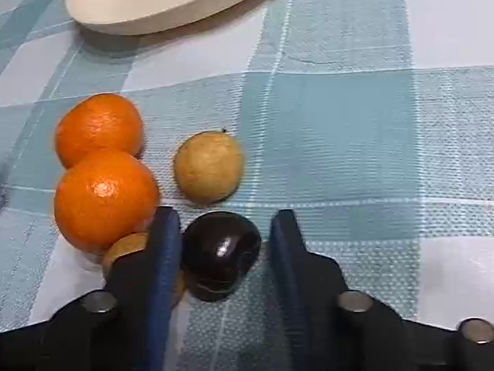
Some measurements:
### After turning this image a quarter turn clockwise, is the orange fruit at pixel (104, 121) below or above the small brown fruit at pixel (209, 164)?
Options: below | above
above

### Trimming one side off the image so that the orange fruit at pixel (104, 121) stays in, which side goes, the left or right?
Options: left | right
right

